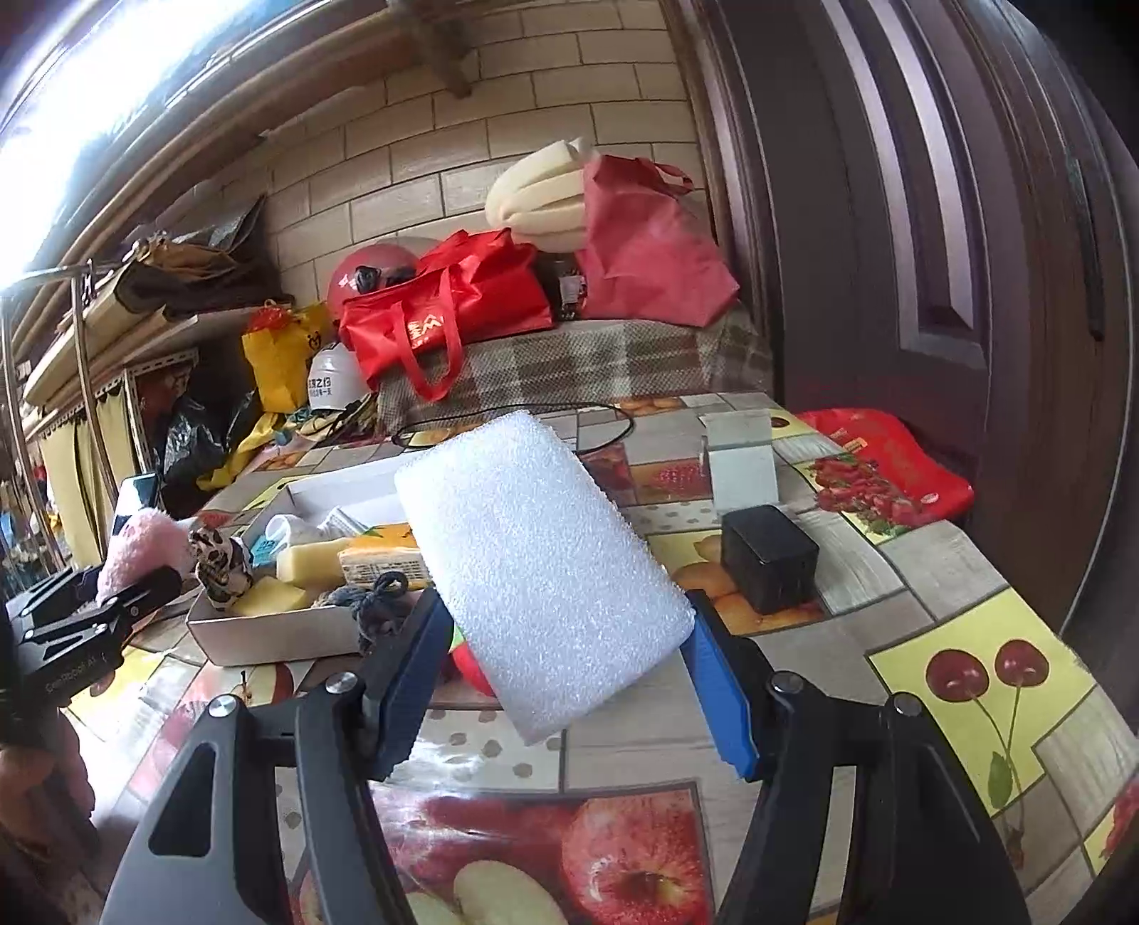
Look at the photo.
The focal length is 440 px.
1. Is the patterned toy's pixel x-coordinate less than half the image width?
yes
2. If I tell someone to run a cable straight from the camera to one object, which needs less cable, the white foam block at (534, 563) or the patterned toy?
the white foam block
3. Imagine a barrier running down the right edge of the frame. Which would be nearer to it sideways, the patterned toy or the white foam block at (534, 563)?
the white foam block
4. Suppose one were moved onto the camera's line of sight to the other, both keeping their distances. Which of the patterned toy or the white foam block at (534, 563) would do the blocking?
the white foam block
